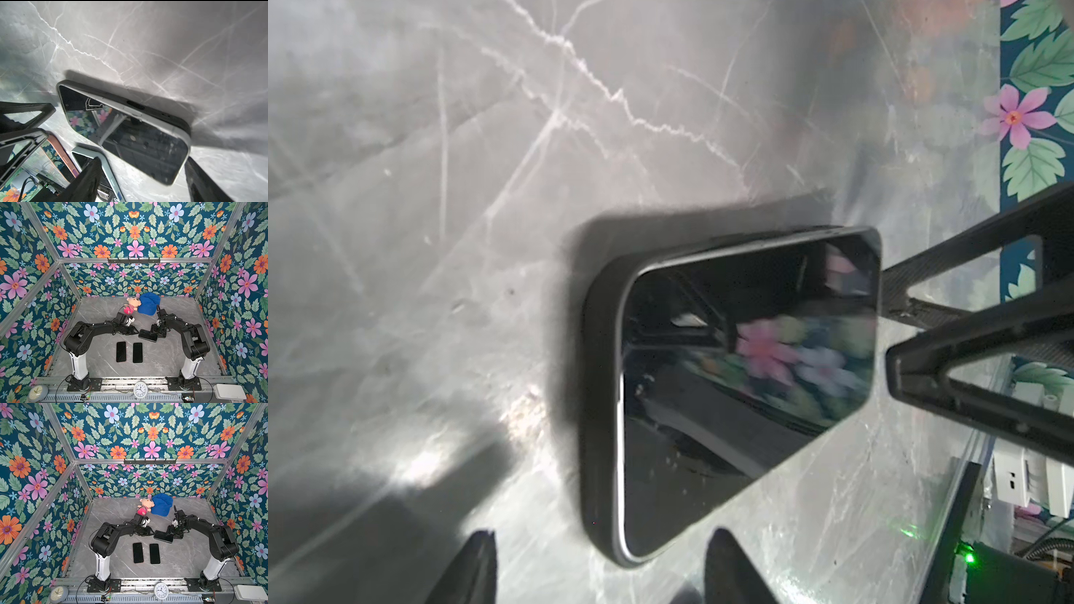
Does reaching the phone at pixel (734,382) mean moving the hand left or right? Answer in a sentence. Aligning the TCP with the phone at pixel (734,382) requires a shift to the right.
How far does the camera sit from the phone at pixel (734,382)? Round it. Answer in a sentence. Looking through the camera, the phone at pixel (734,382) is about 5 inches away.
